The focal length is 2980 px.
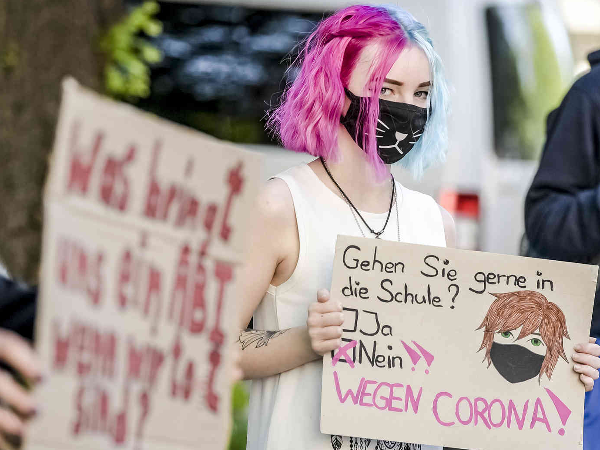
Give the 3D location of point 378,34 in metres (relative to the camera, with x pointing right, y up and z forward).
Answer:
(0.16, 0.38, 5.98)

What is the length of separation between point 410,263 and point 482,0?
1025 cm

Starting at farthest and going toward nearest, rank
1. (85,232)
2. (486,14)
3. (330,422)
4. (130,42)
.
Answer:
(486,14), (130,42), (330,422), (85,232)

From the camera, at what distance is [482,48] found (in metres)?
15.8

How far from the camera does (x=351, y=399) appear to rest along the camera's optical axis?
5.77 meters

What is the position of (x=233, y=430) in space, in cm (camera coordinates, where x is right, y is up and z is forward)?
(-27, -83, 1198)

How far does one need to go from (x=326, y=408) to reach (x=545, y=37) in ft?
37.1

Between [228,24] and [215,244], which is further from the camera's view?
[228,24]

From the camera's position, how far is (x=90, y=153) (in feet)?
12.6

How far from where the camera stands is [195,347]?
4175 mm

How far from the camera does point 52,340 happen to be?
12.1ft

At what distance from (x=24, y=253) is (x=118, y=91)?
1053mm

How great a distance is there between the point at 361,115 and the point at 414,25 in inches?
10.4

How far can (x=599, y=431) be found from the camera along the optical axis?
7.41 metres

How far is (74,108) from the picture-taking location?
3766mm

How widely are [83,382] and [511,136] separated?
39.8ft

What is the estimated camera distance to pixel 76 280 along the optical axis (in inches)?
148

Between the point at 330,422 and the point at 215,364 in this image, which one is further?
the point at 330,422

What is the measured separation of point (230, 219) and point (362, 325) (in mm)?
1617

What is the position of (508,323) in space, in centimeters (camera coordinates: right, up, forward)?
(42, -20, 602)

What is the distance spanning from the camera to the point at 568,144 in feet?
24.7

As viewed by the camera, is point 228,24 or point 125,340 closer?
point 125,340

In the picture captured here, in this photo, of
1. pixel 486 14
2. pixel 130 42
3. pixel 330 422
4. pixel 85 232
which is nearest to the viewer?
pixel 85 232
